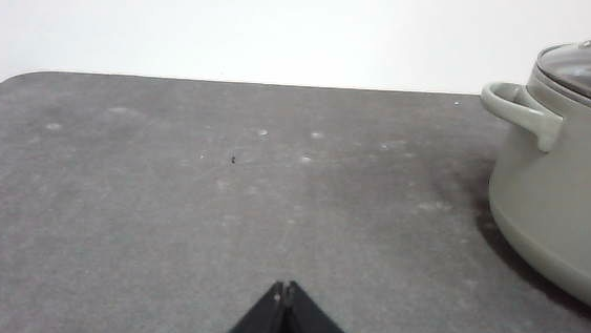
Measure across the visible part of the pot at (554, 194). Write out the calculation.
Actual span ≈ 16.9 cm
Opposite edges: (546, 47), (546, 277)
Span in pixels = 277 - 47 = 230 px
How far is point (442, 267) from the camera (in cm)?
36.1
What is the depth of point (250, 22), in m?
0.699
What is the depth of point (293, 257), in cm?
35.9
